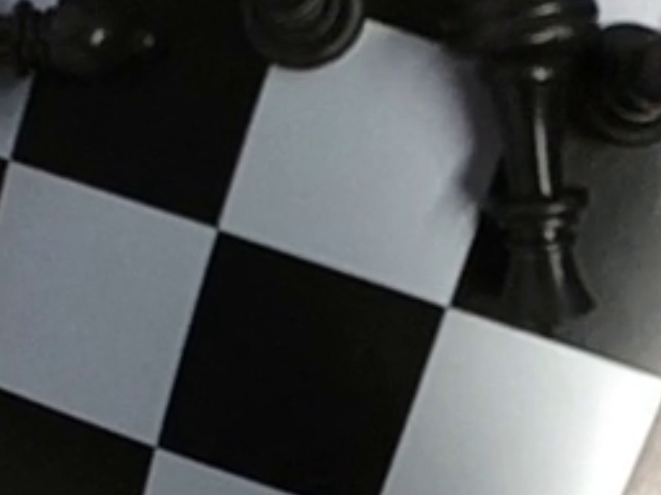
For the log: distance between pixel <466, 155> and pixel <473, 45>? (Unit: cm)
2.0 centimetres.
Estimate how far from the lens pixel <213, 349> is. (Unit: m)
0.115 metres.
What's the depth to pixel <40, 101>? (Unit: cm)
11.4 centimetres.
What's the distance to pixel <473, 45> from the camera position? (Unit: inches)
3.6 inches.
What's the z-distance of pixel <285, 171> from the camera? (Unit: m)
0.112 metres.
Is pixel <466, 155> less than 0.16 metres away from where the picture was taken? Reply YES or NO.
YES.
